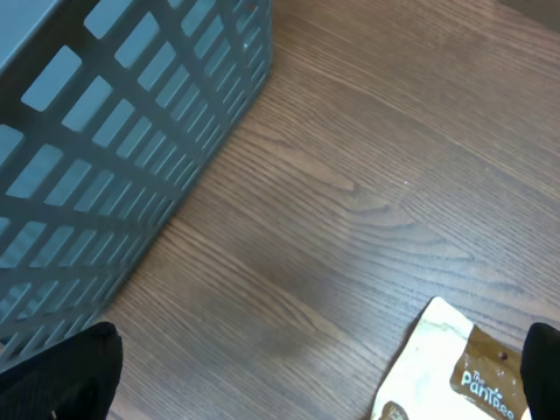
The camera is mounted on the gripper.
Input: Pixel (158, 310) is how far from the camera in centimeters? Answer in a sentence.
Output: The image puts pixel (158, 310) at a depth of 36.6 cm.
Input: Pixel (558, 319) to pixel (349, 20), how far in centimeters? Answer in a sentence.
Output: From pixel (558, 319) to pixel (349, 20) it is 35.9 cm.
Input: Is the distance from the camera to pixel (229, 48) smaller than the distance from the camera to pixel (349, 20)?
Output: Yes.
